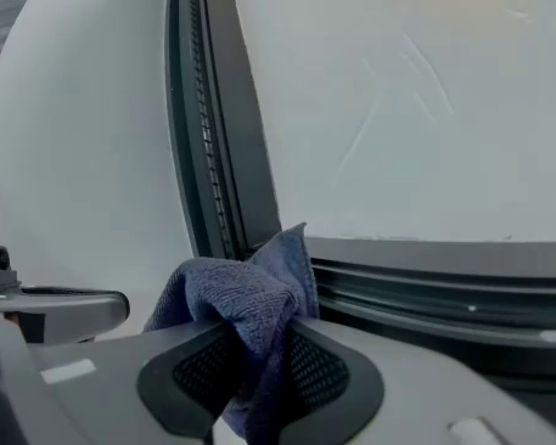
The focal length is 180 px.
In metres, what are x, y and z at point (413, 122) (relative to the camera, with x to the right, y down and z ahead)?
(0.099, -0.073, 0.109)

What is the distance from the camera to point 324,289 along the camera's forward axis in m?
0.11

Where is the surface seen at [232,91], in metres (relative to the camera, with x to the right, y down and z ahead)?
(-0.052, -0.159, 0.191)

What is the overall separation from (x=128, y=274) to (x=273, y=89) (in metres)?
0.30

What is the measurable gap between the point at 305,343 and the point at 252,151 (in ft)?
0.66

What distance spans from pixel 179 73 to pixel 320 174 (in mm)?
234

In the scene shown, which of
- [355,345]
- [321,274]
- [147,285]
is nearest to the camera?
[355,345]

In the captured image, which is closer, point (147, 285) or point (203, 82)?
point (203, 82)

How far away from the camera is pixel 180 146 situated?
203mm

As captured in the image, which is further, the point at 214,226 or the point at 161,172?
the point at 161,172

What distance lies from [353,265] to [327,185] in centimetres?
8.8

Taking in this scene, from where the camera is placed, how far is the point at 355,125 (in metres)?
0.14

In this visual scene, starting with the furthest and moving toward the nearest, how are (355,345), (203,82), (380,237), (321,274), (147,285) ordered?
1. (147,285)
2. (203,82)
3. (380,237)
4. (321,274)
5. (355,345)

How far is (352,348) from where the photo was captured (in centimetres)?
6.3

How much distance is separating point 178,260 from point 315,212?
0.644ft

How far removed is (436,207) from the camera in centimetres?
11.1

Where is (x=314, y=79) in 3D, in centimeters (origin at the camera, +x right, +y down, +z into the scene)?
(3.7, -14.0, 15.3)

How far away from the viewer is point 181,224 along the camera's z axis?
23.8cm

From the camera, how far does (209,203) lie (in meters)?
0.18

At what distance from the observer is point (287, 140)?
0.644 ft

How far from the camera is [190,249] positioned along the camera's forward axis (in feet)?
0.80

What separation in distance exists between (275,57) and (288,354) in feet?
0.93

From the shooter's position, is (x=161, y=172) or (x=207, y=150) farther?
(x=161, y=172)
